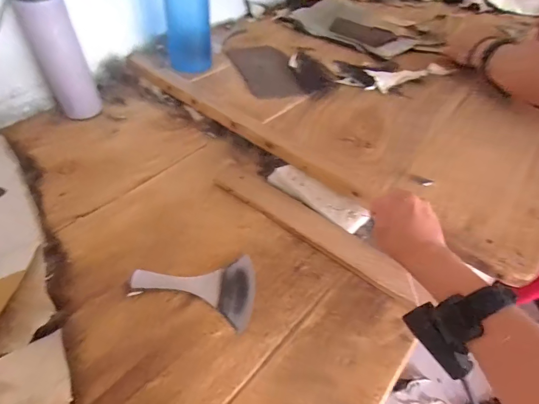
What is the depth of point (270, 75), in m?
0.687
